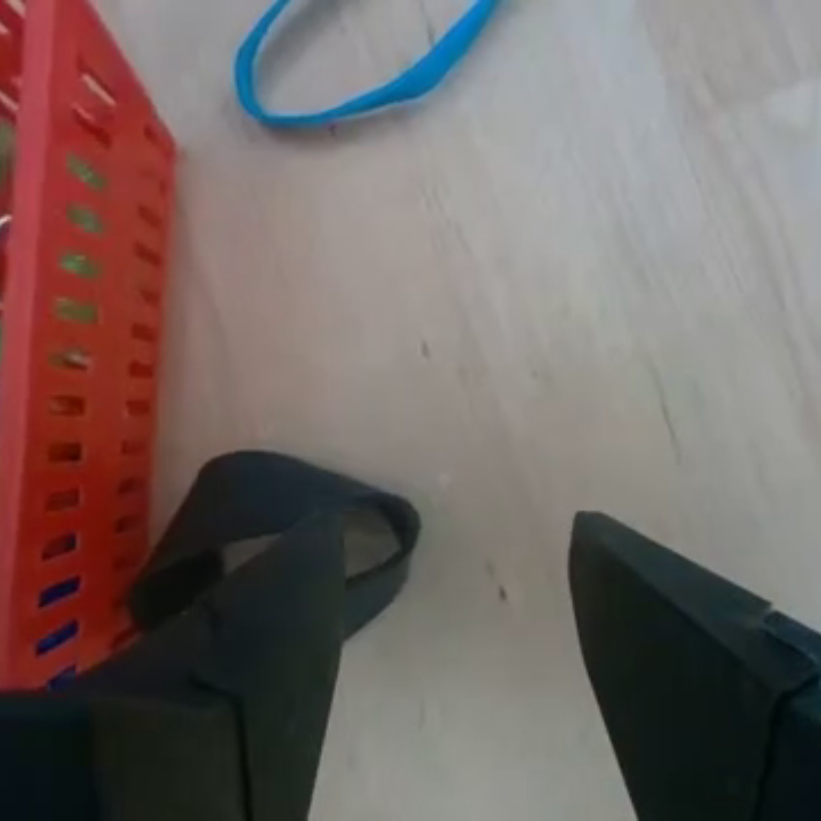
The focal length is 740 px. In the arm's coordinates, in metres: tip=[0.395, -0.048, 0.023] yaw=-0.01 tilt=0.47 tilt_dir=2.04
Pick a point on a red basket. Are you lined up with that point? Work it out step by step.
Red basket: at (85, 274)
Where the gripper would land: (477, 531)
Error right in the image: about -0.052 m
Error up in the image: about 0.040 m
Image right, in the arm's axes = (cos(yaw), sin(yaw)) = (cos(-0.01), sin(-0.01)) = (1.000, -0.010)
Image up, in the arm's axes = (-sin(yaw), cos(yaw)) = (0.010, 1.000)
Move = error right * image right + error up * image up = -0.052 * (1.000, -0.010) + 0.040 * (0.010, 1.000) = (-0.052, 0.041) m
New position = tip + move = (0.395, -0.048) + (-0.052, 0.041) = (0.343, -0.007) m
Length of the move = sqrt((-0.052)^2 + 0.041^2) = 0.066 m
Lined up (within 0.02 m)? 0.066 >= 0.02, so no
